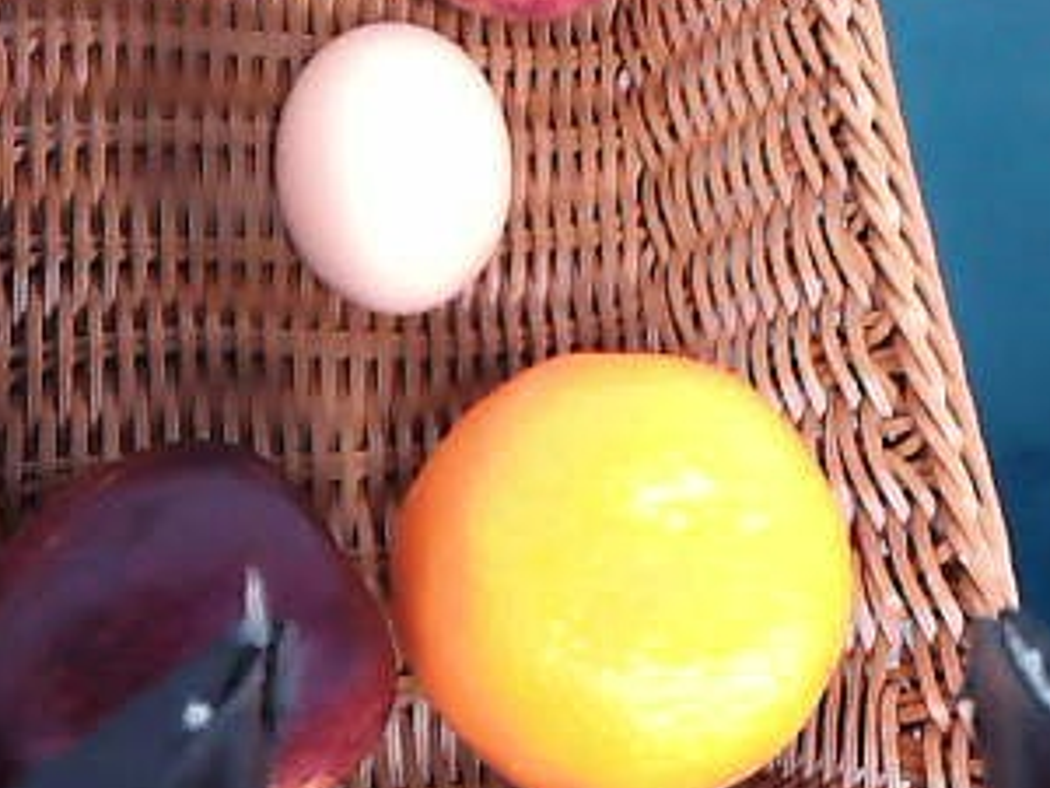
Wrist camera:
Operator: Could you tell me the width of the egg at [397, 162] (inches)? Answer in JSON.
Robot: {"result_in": 1.7}
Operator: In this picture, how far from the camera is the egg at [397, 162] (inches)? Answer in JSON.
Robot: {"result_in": 11.1}
